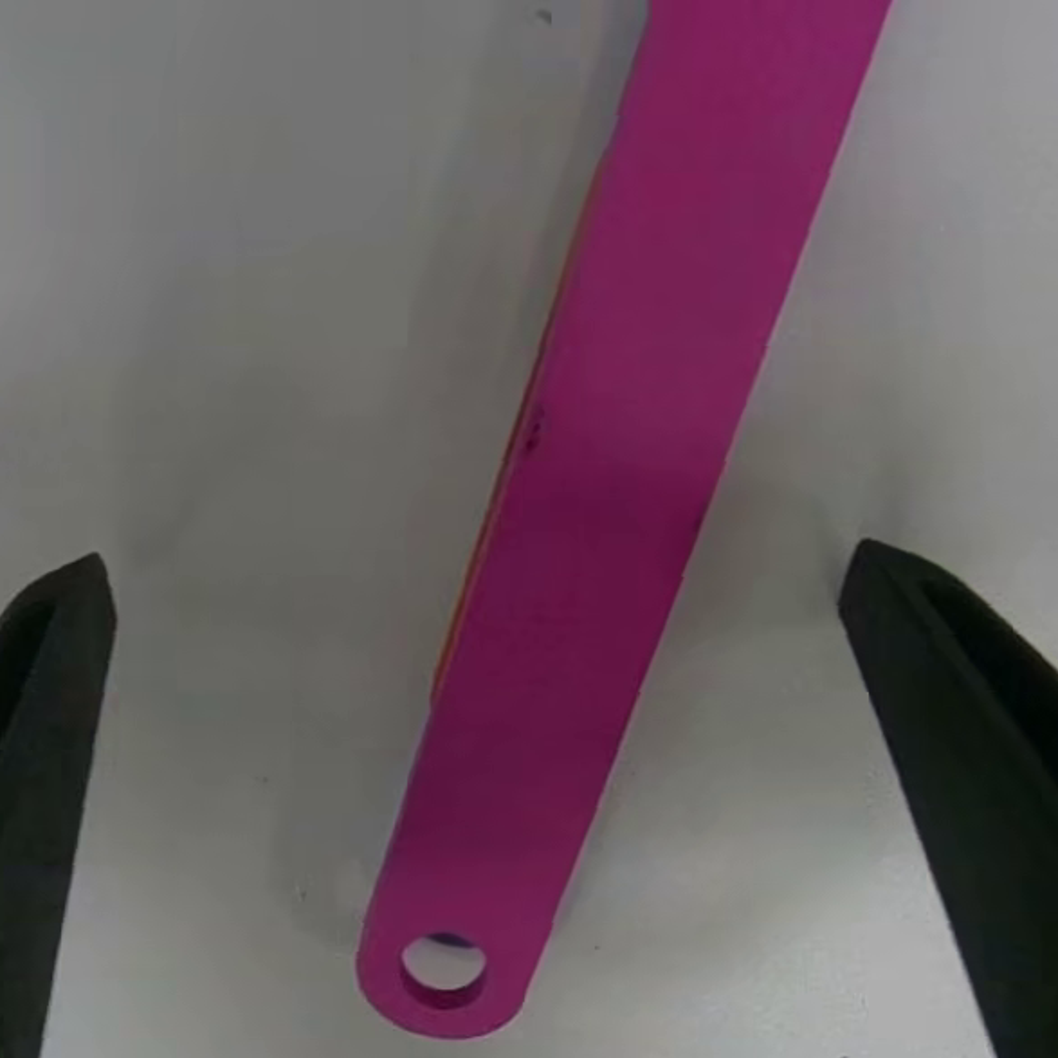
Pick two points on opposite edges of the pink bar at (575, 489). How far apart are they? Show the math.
Physical size ≈ 2.1 cm
Edges: (503, 464), (699, 533)
Size in pixels = sqrt((699 - 503)^2 + (533 - 464)^2) = 208 px
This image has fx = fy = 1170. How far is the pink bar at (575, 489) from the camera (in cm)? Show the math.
Depth = focal length * physical size / size in pixels = 1170 * 2.1 / 208 = 11.8 cm
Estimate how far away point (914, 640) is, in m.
0.10
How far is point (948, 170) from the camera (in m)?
0.11
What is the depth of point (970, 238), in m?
0.12
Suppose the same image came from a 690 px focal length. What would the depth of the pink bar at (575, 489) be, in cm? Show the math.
Depth = focal length * physical size / size in pixels = 690 * 2.1 / 208 = 7.0 cm
